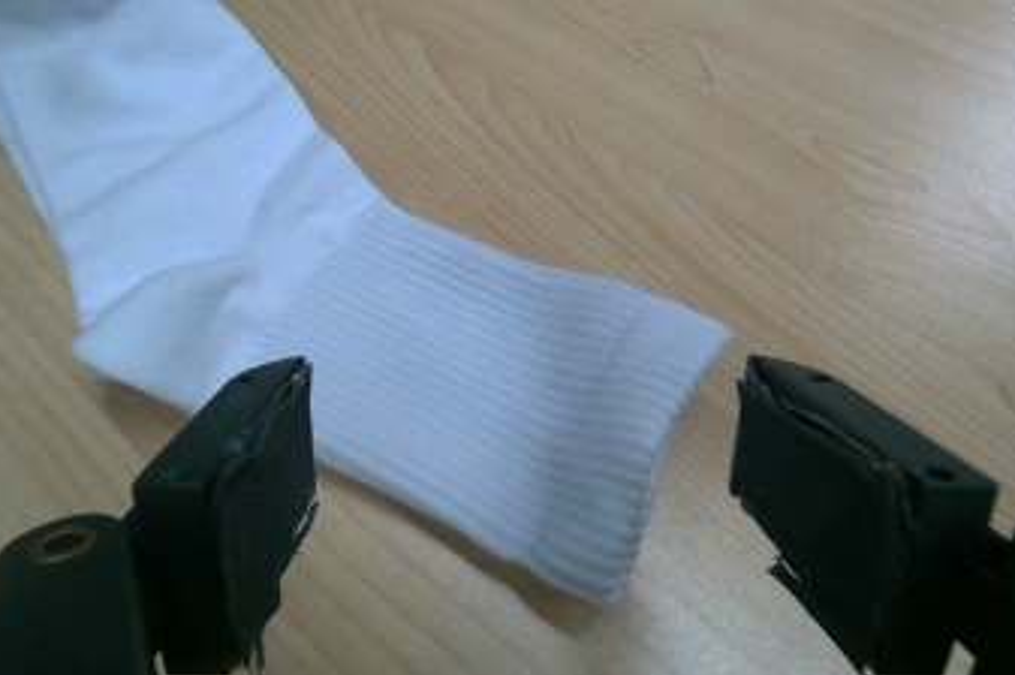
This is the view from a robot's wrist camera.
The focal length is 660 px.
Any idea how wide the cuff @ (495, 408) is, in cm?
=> about 6.9 cm
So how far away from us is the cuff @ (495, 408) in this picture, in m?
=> about 0.156 m
